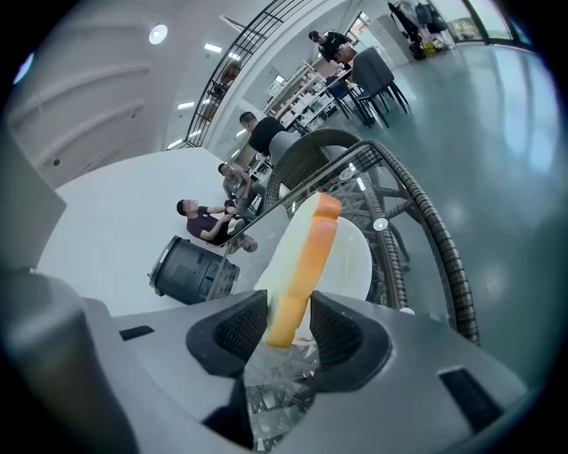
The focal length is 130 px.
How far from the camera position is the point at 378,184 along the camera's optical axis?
16.1 cm

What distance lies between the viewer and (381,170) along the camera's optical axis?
164mm

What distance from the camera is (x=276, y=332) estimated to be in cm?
9.4

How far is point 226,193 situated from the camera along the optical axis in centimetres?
231.1

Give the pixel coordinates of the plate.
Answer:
(357, 255)

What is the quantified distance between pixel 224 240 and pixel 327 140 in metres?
1.578

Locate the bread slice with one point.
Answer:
(307, 266)

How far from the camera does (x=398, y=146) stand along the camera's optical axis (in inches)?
33.70

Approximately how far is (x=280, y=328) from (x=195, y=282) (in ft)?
4.168

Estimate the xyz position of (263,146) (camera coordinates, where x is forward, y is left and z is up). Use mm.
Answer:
(1338, 235, 869)

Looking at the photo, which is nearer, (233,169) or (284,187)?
(284,187)

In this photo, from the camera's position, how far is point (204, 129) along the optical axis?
3.764 meters

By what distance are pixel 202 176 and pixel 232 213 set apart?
152.7 cm

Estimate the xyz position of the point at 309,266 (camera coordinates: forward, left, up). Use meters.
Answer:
(0.099, -0.019, -0.031)

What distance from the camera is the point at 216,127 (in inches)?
143.52

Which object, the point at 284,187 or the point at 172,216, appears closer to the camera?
the point at 284,187

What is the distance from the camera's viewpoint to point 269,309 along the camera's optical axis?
0.329ft

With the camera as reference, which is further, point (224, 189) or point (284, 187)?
point (224, 189)

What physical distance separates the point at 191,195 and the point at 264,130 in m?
1.660
